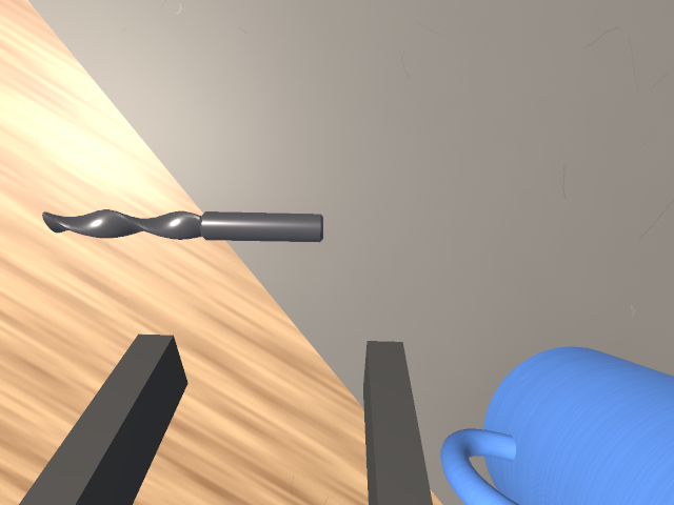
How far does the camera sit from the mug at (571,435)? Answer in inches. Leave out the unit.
4.8

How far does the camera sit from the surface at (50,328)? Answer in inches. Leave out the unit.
6.4

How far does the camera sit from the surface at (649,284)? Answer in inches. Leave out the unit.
6.9

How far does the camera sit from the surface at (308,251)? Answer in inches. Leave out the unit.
6.6

